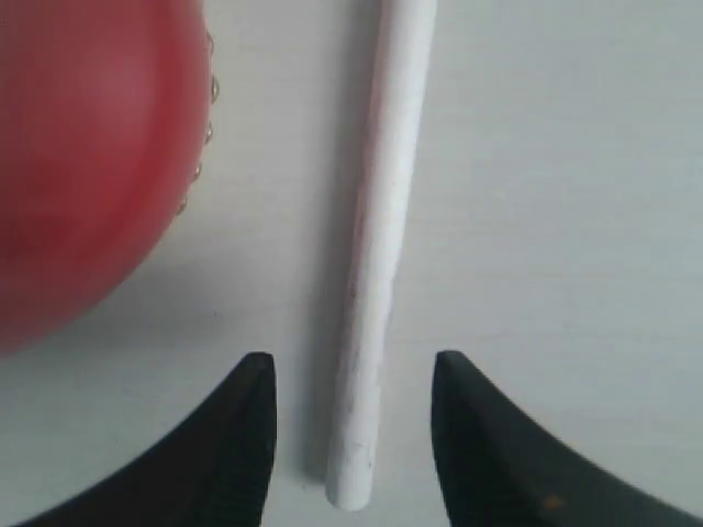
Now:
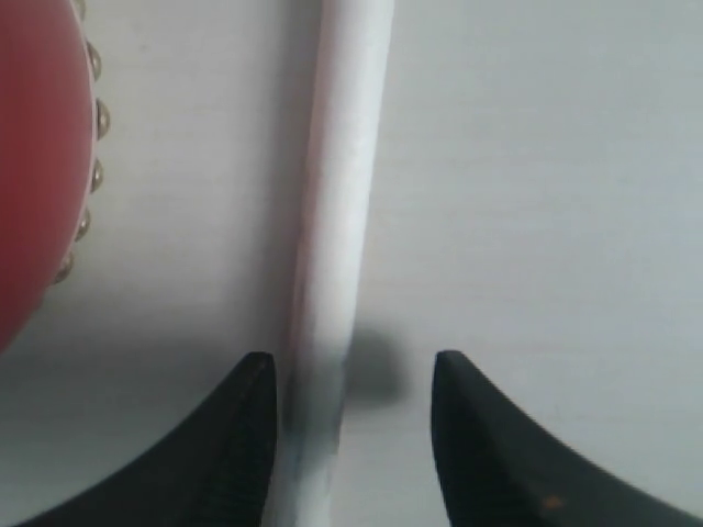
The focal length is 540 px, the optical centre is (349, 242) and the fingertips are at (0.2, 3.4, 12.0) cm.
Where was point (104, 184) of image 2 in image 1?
[213, 141]
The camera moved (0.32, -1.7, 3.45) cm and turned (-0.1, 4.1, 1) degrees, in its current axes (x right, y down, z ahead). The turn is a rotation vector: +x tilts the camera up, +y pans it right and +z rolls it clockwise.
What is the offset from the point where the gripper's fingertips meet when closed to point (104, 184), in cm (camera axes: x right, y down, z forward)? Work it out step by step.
Match in image 1: (213, 141)
Lens distortion: small
Without the rotation = (213, 141) rotated by (0.1, -4.1, -1) degrees = (169, 141)
Disparity in x = 169 - 104 = 65 px
Pixels from centre = 169 - 349 = -180 px
Depth = (focal length × move right - pixels from centre × move ahead) / disparity = (540 × 0.32 - (-180) × 3.45) / 65 = (172.8 - (-621)) / 65 = 793.8 / 65 = 12.2 cm
Right of the camera = (x - centre x) × depth / focal length = (104 - 349) × 12.2 / 540 = -5.5 cm
Down from the camera = (y - centre y) × depth / focal length = (184 - 242) × 12.2 / 540 = -1.3 cm
Offset = (right, down, depth) - fingertips = (-5.5, -1.3, 12.2) - (0.2, 3.4, 12.0) = (-5.7, -4.7, 0.2) cm
If I closed now, would that point be between the fingertips? no
